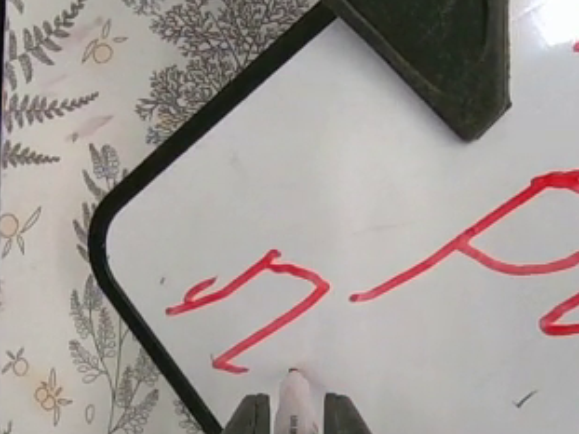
Note to self: check how much farther pixel [108, 164] is from the camera than pixel [289, 306]. Give it in millimetres.
77 mm

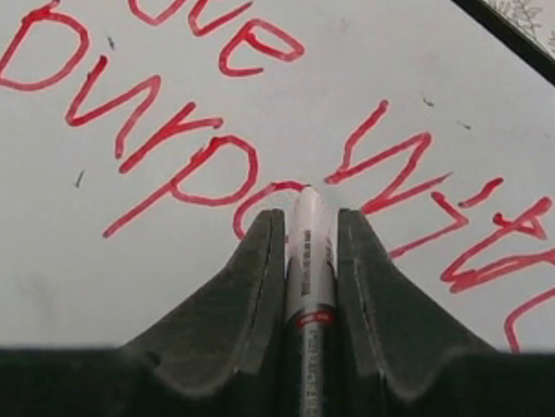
Note to self: check how much farther pixel [42, 185] is from the camera than pixel [459, 81]. Give it in millimetres.
42 mm

